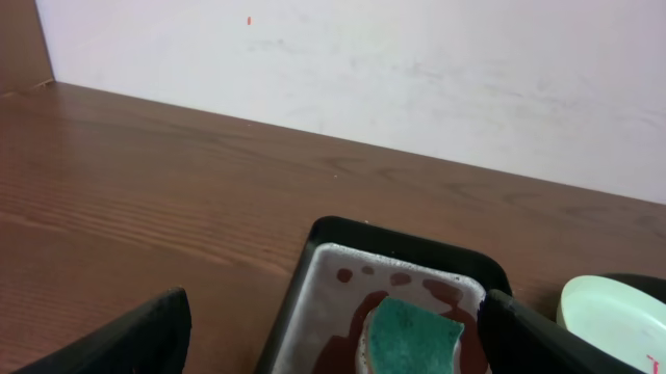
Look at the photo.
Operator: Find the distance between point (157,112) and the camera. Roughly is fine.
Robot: Maybe 23 inches.
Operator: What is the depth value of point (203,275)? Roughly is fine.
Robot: The depth is 12 inches.
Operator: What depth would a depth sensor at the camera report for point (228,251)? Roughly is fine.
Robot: It's roughly 13 inches from the lens.
